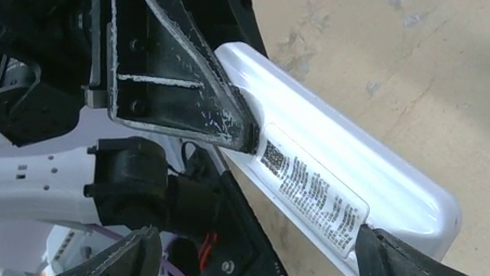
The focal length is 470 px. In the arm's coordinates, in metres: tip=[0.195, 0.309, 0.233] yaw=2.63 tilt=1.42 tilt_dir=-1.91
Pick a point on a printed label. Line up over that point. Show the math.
Printed label: pixel (318, 197)
Spot straight below the gripper: (327, 245)
Offset right in the picture ≈ 0.004 m
Offset up in the picture ≈ 0.016 m
Picture right, in the arm's axes = (cos(yaw), sin(yaw)) = (cos(2.63), sin(2.63)) = (-0.872, 0.490)
Picture up, in the arm's axes = (-sin(yaw), cos(yaw)) = (-0.490, -0.872)
Move = offset right × picture right + offset up × picture up = 0.004 × (-0.872, 0.490) + 0.016 × (-0.490, -0.872) = (-0.011, -0.012) m
Target = tip + move = (0.195, 0.309) + (-0.011, -0.012) = (0.184, 0.297) m
Distance to move = √((-0.011)² + (-0.012)²) = 0.016 m
Already lined up (within 0.02 m)? 0.016 < 0.02, so yes
